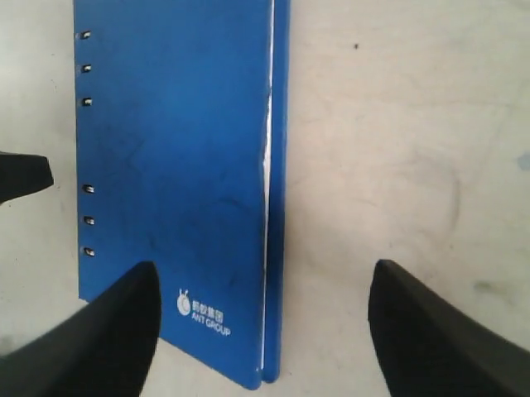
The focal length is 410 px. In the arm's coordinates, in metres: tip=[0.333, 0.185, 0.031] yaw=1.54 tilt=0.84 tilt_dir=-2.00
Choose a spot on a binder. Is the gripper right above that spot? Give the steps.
Binder: pixel (178, 181)
Spot straight below the gripper: (334, 267)
Offset right in the image ~ -0.078 m
Offset up in the image ~ 0.027 m
Image right, in the arm's axes = (cos(yaw), sin(yaw)) = (cos(1.54), sin(1.54)) = (0.031, 1.000)
Image up, in the arm's axes = (-sin(yaw), cos(yaw)) = (-1.000, 0.031)
Move = offset right * image right + offset up * image up = -0.078 * (0.031, 1.000) + 0.027 * (-1.000, 0.031) = (-0.029, -0.077) m
Goal = tip + move = (0.333, 0.185) + (-0.029, -0.077) = (0.304, 0.108) m
Length of the move = sqrt((-0.029)**2 + (-0.077)**2) = 0.082 m
Lined up (within 0.02 m)? 0.082 >= 0.02, so no
